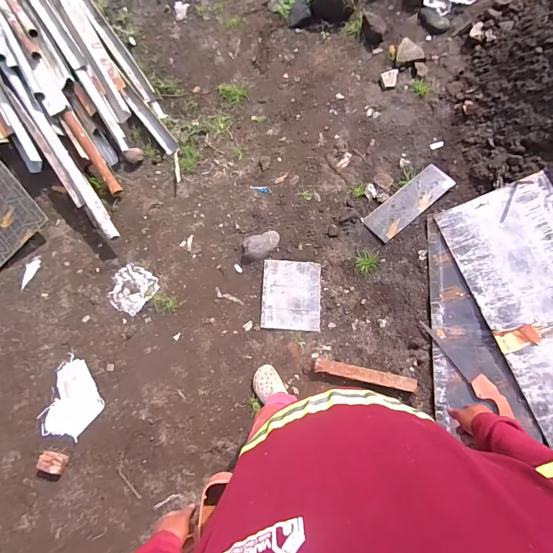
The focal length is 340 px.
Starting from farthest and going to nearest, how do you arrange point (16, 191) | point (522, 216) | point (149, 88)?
point (149, 88) > point (16, 191) > point (522, 216)

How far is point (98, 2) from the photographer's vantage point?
2.020 meters

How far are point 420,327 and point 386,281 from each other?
24.1 centimetres

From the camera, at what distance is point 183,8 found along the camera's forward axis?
79.81 inches

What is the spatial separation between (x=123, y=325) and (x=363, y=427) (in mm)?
1319

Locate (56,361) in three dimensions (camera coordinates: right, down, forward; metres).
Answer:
(-0.879, 0.346, 1.383)

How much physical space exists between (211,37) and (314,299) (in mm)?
1600

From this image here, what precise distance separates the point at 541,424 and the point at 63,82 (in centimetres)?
256.1

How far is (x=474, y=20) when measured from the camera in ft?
5.936

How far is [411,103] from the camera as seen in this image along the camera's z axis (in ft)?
5.696

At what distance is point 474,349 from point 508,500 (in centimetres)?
127.9

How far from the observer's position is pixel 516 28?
5.535ft

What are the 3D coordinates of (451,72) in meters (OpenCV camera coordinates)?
(0.911, -1.056, 1.752)

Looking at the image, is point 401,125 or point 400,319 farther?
point 401,125

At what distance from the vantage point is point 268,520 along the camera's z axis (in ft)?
0.764

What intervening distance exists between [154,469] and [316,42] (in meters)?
2.217

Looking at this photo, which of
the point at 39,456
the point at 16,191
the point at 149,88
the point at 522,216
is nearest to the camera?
the point at 39,456

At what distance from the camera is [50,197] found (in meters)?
1.688

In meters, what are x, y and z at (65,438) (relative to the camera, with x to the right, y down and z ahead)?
(-0.773, 0.601, 1.263)

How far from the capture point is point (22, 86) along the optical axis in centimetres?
167.9

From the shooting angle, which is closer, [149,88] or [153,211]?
[153,211]

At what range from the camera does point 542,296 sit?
49.27 inches

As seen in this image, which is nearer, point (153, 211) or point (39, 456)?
point (39, 456)
